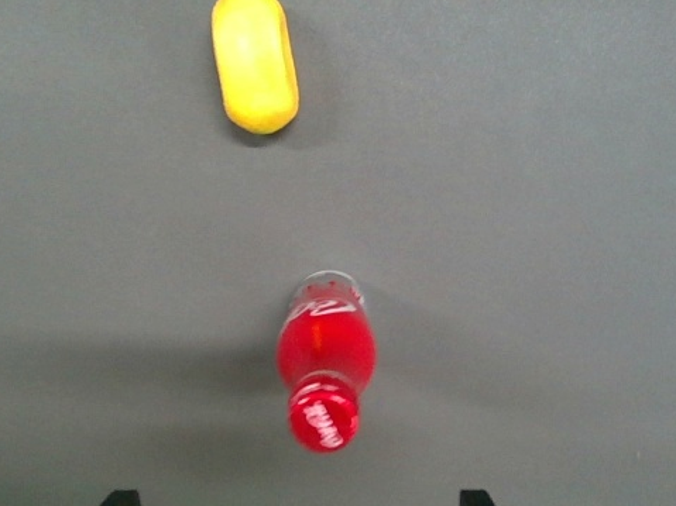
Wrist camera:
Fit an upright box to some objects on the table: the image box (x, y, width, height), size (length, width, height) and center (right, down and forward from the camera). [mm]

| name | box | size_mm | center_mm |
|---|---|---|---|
| red soda bottle | [277, 271, 98, 181] | [44, 37, 188] | [-6, 41, 288] |

